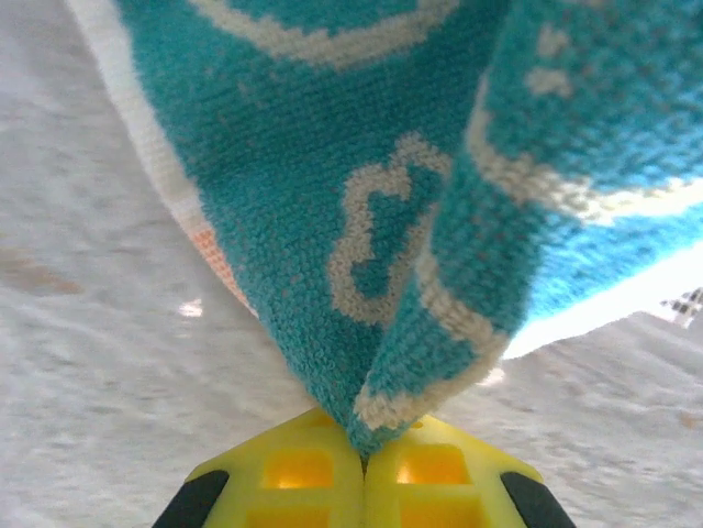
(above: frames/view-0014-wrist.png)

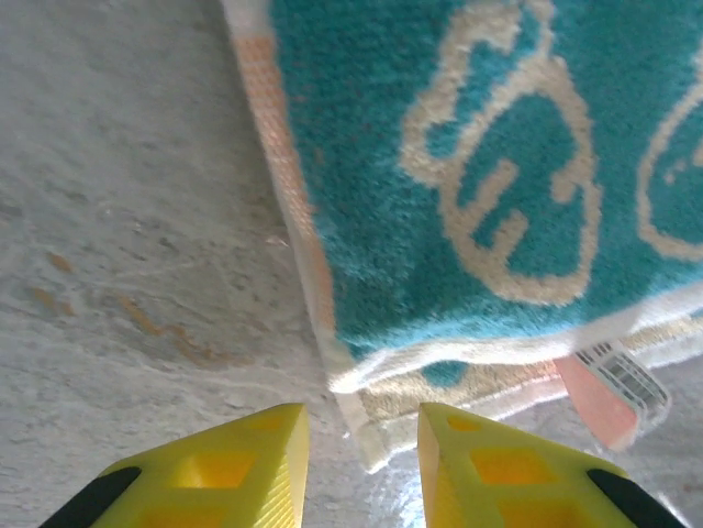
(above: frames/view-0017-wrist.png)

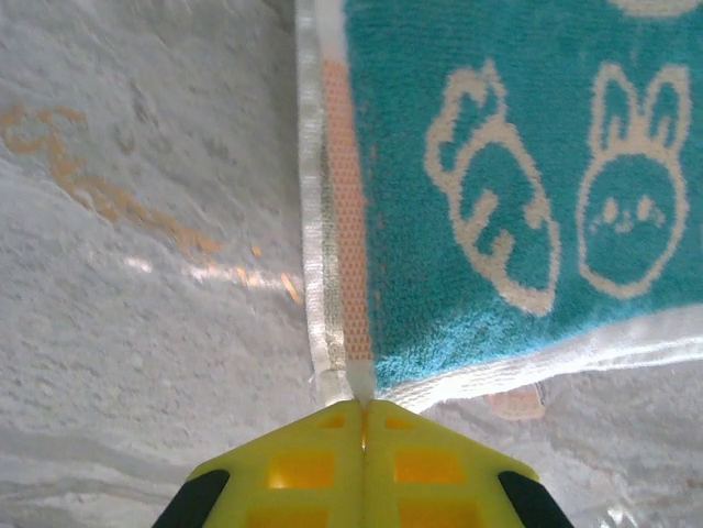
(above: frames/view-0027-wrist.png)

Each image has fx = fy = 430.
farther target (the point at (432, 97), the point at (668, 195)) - The point at (668, 195).
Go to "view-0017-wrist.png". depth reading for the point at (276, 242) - 9 centimeters.
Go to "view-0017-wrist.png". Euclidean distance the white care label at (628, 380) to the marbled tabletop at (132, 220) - 12 centimeters.
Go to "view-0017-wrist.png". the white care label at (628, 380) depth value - 11 centimeters.
